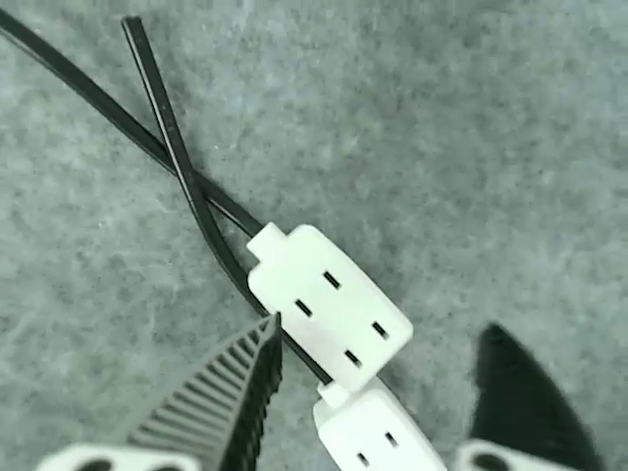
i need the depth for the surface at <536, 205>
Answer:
About 137 mm
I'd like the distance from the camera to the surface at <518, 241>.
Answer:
About 140 mm
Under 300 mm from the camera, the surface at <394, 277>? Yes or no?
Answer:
Yes
